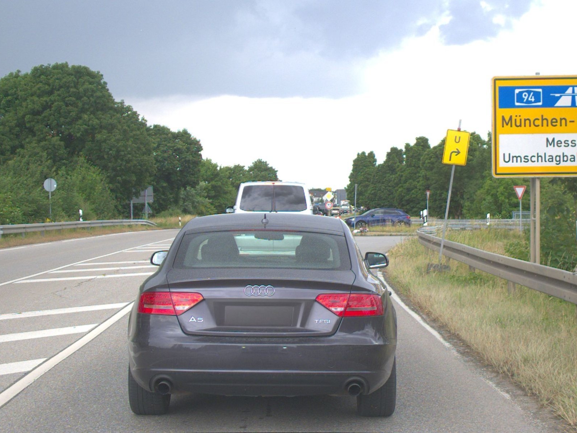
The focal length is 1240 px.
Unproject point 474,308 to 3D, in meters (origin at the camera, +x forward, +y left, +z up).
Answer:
(15.63, -2.35, -1.15)

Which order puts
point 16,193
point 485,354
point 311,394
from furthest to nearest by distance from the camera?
point 16,193 → point 485,354 → point 311,394

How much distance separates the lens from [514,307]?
50.2ft

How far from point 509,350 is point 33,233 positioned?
3794 centimetres

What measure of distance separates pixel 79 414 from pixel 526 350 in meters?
4.38

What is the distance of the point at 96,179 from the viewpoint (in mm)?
77250

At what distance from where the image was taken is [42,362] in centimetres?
1151

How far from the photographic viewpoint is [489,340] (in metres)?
12.2

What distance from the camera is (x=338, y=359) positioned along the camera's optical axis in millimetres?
7369

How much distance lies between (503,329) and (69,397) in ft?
17.3

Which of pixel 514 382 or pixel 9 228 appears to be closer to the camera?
pixel 514 382

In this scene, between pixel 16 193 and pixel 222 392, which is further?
pixel 16 193

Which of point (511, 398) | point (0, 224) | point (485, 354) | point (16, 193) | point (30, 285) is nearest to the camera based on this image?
point (511, 398)

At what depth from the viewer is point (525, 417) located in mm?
8781

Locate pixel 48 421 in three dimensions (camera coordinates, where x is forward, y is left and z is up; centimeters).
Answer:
(843, 164, -139)

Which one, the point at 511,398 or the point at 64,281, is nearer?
the point at 511,398

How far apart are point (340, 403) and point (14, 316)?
29.7 feet

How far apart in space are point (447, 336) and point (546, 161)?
535 centimetres

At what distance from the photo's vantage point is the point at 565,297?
13.0 metres

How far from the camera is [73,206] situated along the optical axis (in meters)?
59.5

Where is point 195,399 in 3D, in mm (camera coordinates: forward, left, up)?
(7510, 566, -1103)

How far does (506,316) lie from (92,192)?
64875 mm

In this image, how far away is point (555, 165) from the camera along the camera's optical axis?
18306mm
